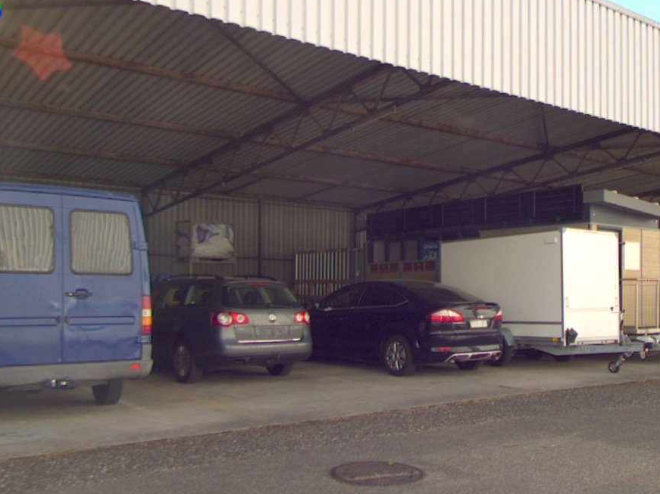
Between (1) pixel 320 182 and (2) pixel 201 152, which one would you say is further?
(1) pixel 320 182

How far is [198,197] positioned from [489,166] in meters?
8.70

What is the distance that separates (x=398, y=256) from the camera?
816 inches

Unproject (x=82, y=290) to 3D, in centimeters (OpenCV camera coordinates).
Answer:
(-247, 43, 772)

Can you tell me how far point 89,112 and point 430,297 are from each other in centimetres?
816

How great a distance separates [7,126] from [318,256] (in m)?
9.63

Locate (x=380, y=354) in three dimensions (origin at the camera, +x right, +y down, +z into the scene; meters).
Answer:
(0.82, 1.67, 12.01)

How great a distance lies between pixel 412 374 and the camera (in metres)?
11.6

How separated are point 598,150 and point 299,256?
9.42 meters

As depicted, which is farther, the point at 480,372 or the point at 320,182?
the point at 320,182

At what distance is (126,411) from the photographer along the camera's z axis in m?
8.33

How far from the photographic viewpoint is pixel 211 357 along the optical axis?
1029 centimetres

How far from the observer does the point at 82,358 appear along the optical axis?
301 inches

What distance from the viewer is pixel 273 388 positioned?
10063 mm

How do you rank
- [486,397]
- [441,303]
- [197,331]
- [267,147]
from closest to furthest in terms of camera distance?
[486,397]
[197,331]
[441,303]
[267,147]

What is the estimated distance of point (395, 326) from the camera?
1165 cm

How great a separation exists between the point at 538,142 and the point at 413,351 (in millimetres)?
9608

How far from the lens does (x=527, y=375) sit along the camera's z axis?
37.7ft

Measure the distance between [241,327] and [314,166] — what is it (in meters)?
11.0

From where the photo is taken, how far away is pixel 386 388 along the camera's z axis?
991 cm

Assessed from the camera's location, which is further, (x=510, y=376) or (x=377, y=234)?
(x=377, y=234)

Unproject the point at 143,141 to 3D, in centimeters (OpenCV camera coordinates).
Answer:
(-428, -235, 1788)

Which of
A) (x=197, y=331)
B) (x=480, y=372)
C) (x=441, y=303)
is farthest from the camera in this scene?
(x=480, y=372)
